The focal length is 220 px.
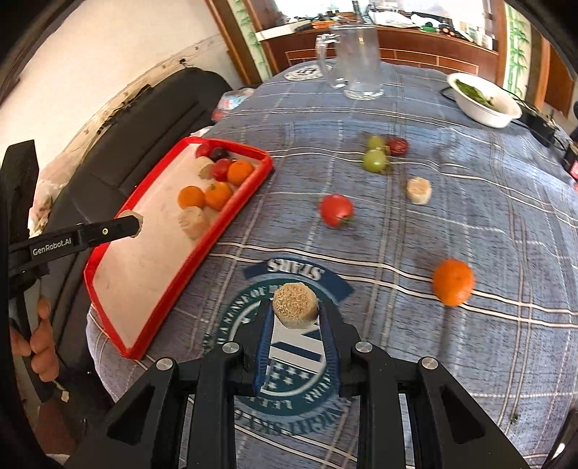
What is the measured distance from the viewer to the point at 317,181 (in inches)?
9.68

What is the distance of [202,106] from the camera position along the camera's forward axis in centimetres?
92.1

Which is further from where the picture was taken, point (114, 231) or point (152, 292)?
point (152, 292)

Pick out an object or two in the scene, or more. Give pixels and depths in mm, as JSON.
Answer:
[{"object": "counter", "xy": [470, 217], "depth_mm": 174}, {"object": "tomato", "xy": [336, 211], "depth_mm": 193}, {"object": "green fruits", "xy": [375, 160], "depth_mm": 222}, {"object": "round emblem", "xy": [289, 361], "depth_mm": 163}]

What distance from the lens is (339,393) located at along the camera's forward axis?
0.07 m

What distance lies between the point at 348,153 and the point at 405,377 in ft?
0.85

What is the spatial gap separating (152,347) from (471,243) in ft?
1.15

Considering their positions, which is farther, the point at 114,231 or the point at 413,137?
the point at 413,137

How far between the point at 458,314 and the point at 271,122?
1.278 ft

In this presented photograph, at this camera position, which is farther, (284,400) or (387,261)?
(387,261)

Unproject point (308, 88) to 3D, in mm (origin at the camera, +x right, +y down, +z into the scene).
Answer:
(30, -349, 392)

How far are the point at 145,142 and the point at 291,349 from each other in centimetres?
106.6

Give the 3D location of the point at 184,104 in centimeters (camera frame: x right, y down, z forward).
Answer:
(-55.9, -73.0, 84.8)

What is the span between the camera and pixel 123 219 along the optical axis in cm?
15.6

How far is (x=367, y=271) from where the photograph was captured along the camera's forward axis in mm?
182

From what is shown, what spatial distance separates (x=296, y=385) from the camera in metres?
0.15

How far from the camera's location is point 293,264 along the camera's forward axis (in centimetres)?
20.4

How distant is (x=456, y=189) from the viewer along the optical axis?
0.624 ft
